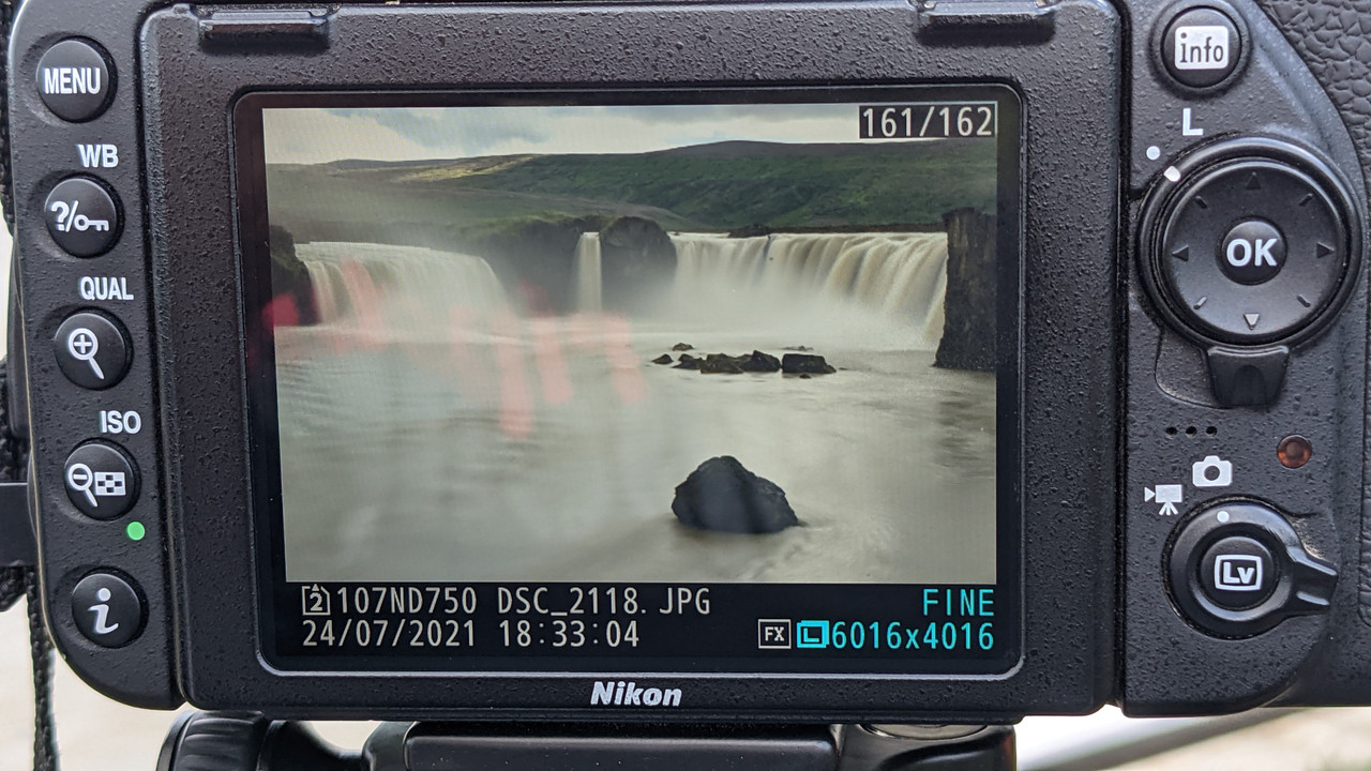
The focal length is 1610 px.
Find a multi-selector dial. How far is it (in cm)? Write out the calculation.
Location: (1252, 252)
Edges: (1166, 301), (1335, 203)
Size in the image = √((1335 − 1166)² + (301 − 203)²) = 195 px
Physical size ≈ 1.7 cm
Distance from the camera = focal length × physical size ÷ size in the image = 1610 × 1.7 ÷ 195 = 14.0 cm
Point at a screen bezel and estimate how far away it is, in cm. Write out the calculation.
Location: (606, 665)
Edges: (250, 369), (1018, 386)
Size in the image = √((1018 − 250)² + (386 − 369)²) = 768 px
Physical size ≈ 6.9 cm
Distance from the camera = focal length × physical size ÷ size in the image = 1610 × 6.9 ÷ 768 = 14.5 cm
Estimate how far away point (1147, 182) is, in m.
0.142
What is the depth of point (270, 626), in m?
0.149
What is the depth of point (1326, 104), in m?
0.142
